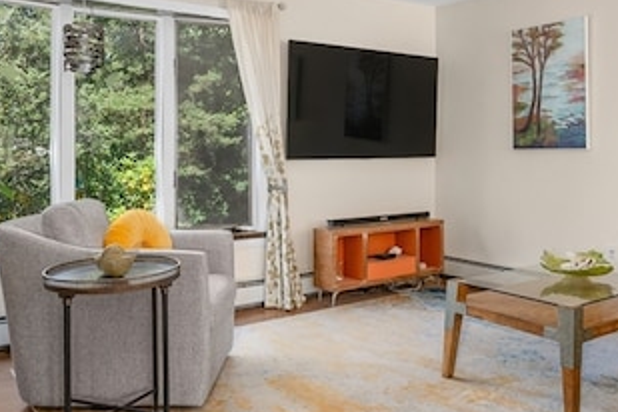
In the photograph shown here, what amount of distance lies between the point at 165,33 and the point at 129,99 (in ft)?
1.77

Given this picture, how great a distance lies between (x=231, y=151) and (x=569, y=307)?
287 cm

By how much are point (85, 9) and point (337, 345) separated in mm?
2650

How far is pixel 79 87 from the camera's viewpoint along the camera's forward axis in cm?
417

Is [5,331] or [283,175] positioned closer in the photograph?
[5,331]

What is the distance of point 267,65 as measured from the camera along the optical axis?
180 inches

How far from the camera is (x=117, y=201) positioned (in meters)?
4.36

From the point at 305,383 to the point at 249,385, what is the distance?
27 centimetres

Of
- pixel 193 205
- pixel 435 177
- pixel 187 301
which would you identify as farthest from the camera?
pixel 435 177

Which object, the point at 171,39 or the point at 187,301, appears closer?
the point at 187,301

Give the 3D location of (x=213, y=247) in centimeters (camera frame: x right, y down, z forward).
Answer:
(-52, 22, 359)

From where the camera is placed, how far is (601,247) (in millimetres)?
4279

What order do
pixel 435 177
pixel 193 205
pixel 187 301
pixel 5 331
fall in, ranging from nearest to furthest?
pixel 187 301
pixel 5 331
pixel 193 205
pixel 435 177

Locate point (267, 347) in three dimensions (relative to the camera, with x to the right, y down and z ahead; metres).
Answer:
(-0.23, 0.81, 3.79)

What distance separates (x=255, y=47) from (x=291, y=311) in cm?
191

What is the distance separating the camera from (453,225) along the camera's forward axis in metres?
5.44

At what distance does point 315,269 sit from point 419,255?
0.88 meters

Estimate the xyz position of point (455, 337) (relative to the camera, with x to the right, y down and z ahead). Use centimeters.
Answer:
(73, 64, 314)

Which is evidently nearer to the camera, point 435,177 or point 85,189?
point 85,189

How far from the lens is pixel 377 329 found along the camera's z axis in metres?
4.10

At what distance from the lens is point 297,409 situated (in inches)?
114

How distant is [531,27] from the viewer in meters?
4.62

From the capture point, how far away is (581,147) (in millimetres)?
4336
